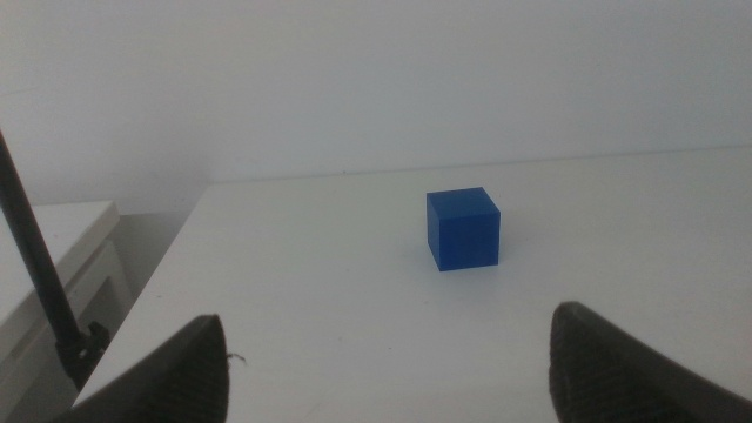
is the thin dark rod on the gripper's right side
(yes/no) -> no
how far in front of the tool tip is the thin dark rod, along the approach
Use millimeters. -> 293 mm
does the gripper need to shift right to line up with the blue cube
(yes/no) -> yes
